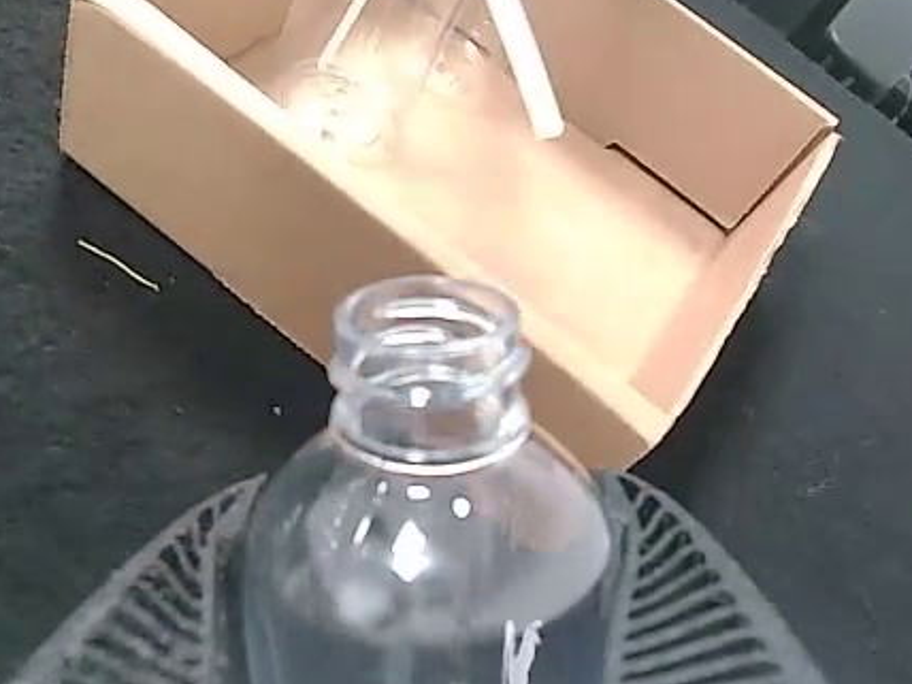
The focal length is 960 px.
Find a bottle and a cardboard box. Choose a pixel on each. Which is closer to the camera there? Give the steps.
Bottle: at (429, 548), depth ≈ 11.9 cm
Cardboard box: at (633, 231), depth ≈ 29.3 cm
Compare the depths: 11.9 < 29.3
Closer: bottle
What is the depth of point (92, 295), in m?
0.21
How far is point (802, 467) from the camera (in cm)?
26.7
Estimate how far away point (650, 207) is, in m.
0.30
